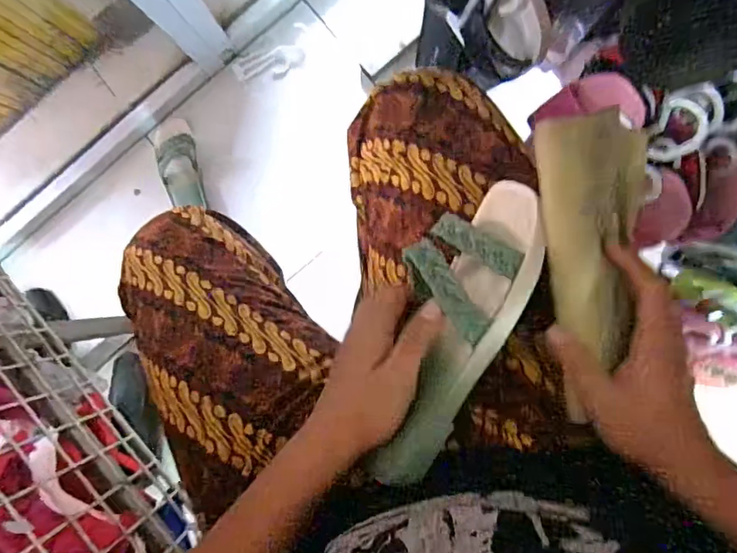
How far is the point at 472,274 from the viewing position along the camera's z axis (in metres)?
0.34

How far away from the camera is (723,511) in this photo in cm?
31.1

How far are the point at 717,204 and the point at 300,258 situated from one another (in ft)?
2.35

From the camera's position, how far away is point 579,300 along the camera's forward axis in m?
0.34

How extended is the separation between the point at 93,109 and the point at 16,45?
153mm

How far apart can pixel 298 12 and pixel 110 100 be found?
411mm

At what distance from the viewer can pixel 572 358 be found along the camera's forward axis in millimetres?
348

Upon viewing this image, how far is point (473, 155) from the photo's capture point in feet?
1.46

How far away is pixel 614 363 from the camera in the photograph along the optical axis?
13.57 inches

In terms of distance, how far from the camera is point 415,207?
0.45 metres

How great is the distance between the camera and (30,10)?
2.986 ft

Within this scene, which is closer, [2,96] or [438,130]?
[438,130]

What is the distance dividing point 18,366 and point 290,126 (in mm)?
618

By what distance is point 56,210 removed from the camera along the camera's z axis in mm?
1022

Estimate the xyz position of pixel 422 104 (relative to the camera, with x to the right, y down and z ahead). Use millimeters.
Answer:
(49, -155, 471)

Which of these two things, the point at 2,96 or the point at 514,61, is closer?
the point at 514,61

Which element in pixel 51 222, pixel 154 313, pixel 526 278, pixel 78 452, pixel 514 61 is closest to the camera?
pixel 526 278

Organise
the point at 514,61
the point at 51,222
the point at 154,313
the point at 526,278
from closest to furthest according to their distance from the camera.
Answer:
the point at 526,278
the point at 154,313
the point at 514,61
the point at 51,222

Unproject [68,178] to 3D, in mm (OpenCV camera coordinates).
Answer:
(-591, -194, 1026)

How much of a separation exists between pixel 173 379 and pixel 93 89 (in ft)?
2.67

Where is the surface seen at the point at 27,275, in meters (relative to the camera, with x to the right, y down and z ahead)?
(-0.665, -0.002, 1.017)

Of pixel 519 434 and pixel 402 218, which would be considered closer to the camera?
pixel 519 434

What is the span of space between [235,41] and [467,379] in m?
0.89
